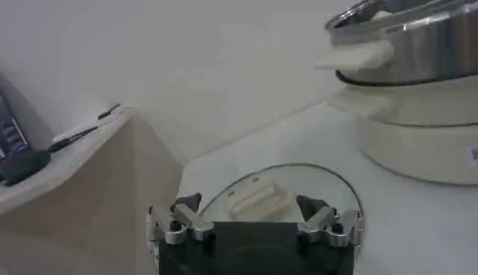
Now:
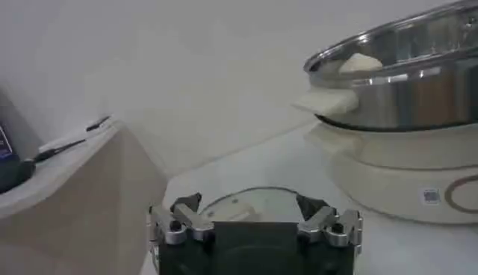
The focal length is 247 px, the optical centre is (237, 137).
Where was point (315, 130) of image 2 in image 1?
[342, 94]
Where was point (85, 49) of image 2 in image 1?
[90, 35]
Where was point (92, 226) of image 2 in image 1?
[110, 216]
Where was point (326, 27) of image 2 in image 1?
out of view
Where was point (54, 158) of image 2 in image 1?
[68, 147]
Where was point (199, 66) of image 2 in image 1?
[208, 44]
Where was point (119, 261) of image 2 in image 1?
[139, 250]
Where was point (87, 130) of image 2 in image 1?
[99, 118]
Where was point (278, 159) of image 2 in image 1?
[296, 136]
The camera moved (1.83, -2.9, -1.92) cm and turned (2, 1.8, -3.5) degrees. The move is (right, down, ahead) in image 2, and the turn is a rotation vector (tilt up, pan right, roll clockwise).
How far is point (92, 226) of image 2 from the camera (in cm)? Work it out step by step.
In image 1: (110, 216)
Lens distortion: small
Without the rotation = (110, 216) rotated by (-2, -1.8, 3.5) degrees = (93, 219)
Parallax in y = 219 - 226 = -7 px, too small to triangulate
Depth by eye ≈ 74.6 cm
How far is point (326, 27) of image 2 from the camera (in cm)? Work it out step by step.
In image 1: out of view, so can't triangulate
Depth by eye ≈ 62.3 cm
